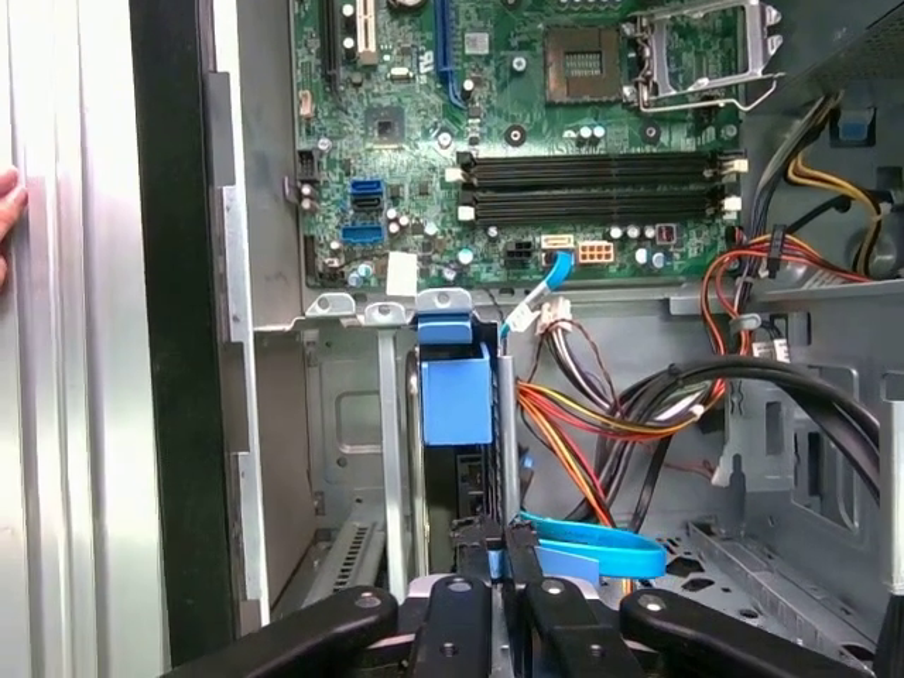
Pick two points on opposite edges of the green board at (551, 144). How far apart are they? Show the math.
Physical size ≈ 25.2 cm
Edges: (298, 144), (738, 144)
Apparent size = 738 − 298 = 440 px
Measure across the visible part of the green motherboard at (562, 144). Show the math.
Physical size ≈ 25.2 cm
Edges: (298, 144), (738, 144)
Apparent size = 738 − 298 = 440 px
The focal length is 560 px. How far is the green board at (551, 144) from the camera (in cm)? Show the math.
Depth = focal length × physical size ÷ apparent size = 560 × 25.2 ÷ 440 = 32.1 cm
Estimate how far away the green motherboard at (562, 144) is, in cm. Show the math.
Depth = focal length × physical size ÷ apparent size = 560 × 25.2 ÷ 440 = 32.1 cm
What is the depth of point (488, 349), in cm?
18.7
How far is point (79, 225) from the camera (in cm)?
33.8
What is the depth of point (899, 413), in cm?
17.4
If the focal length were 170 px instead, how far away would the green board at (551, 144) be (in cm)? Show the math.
Depth = focal length × physical size ÷ apparent size = 170 × 25.2 ÷ 440 = 9.7 cm
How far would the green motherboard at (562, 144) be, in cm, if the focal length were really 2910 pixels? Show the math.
Depth = focal length × physical size ÷ apparent size = 2910 × 25.2 ÷ 440 = 166.7 cm
